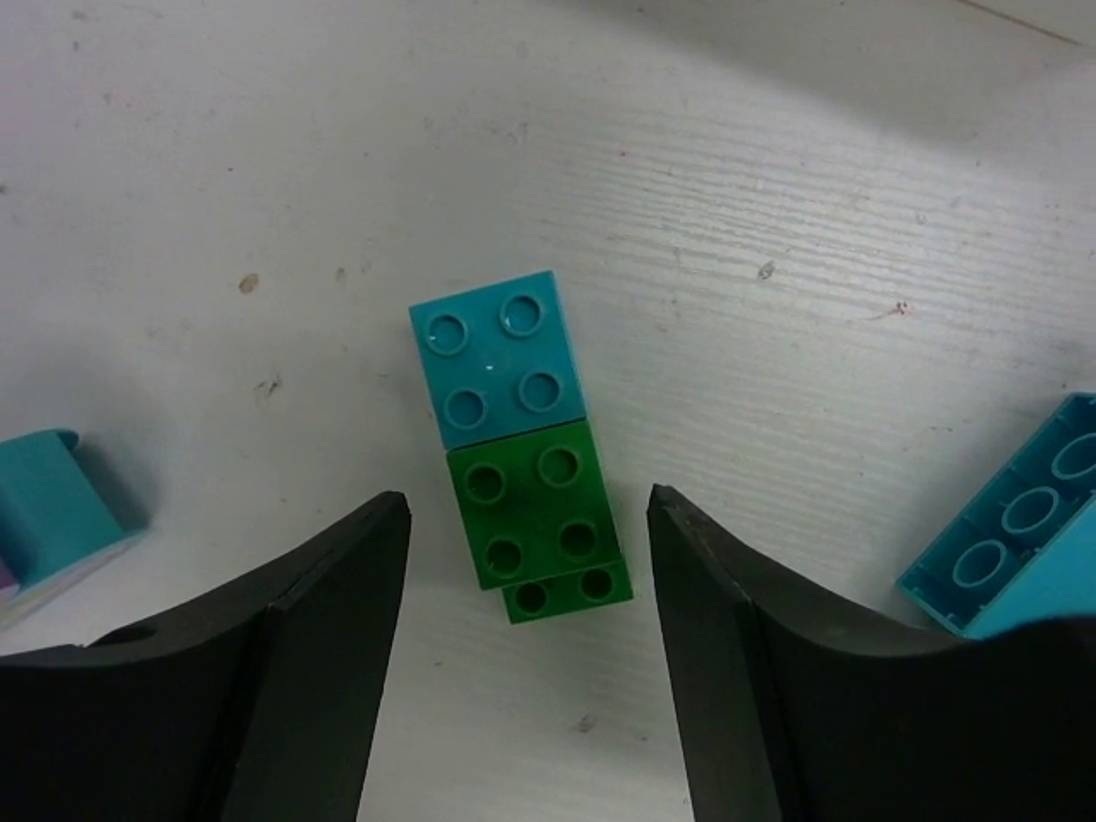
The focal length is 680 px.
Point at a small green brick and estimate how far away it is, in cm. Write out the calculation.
Position in the image: (531, 488)
Opposite edges: (516, 435), (551, 576)
Size in pixels = sqrt((551 - 516)^2 + (576 - 435)^2) = 145 px
Physical size: about 3.1 cm
Distance = focal length * physical size / size in pixels = 680 * 3.1 / 145 = 14.5 cm
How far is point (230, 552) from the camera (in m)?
0.179
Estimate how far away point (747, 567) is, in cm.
9.6
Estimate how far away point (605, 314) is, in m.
0.167
